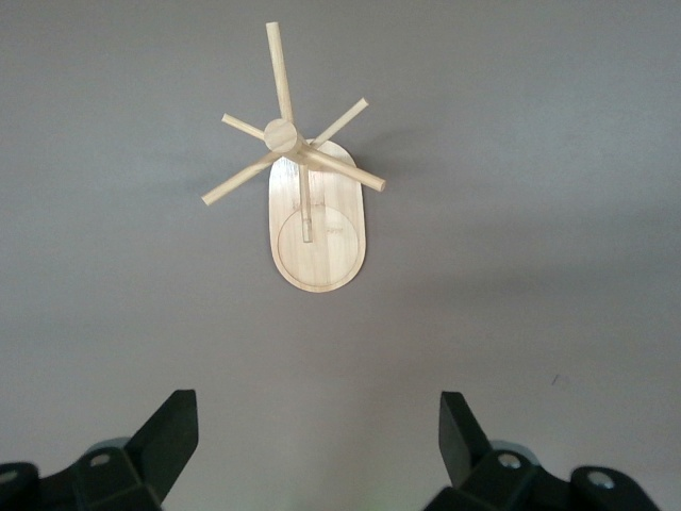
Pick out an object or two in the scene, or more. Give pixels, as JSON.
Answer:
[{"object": "rack", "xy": [315, 229]}]

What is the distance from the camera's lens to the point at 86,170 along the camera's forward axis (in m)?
0.59

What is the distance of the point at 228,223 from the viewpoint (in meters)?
0.61

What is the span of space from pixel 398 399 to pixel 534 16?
1.919 feet

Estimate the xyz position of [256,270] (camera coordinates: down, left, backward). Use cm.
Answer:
(1.6, 13.0, -61.7)

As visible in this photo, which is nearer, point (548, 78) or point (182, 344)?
point (548, 78)

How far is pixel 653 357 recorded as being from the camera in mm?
632

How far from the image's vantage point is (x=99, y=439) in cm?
66.6

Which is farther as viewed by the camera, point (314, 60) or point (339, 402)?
point (339, 402)

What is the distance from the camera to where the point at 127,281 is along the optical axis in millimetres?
622

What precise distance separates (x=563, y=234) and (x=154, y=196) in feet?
1.97

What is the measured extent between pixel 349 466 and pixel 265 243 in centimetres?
38.7

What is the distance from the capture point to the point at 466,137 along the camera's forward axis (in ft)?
1.91

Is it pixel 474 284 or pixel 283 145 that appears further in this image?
pixel 474 284

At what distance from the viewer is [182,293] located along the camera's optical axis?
0.62m

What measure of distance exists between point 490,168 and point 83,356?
68.1 cm

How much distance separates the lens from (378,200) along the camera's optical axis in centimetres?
59.8

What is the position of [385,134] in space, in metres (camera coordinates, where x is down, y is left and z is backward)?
(-0.177, -0.059, -0.583)
